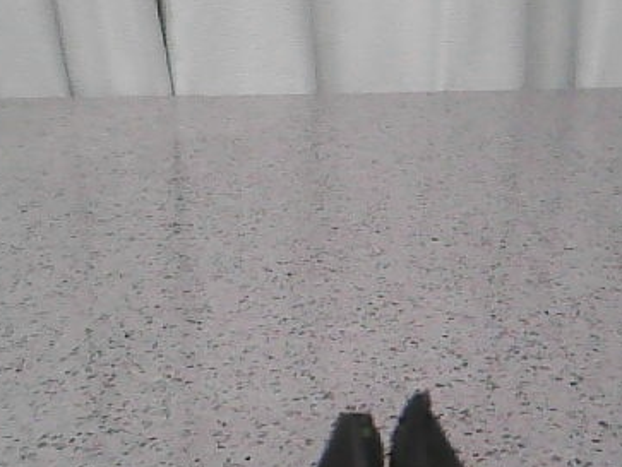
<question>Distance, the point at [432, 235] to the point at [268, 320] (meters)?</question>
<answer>0.105 m</answer>
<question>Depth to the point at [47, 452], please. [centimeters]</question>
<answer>26.2 cm</answer>
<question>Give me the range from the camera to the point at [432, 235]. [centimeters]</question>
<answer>39.4 cm</answer>
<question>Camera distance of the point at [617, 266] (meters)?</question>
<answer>0.357 m</answer>
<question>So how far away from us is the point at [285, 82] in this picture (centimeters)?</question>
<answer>63.3 cm</answer>
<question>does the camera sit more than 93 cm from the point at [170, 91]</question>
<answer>No</answer>
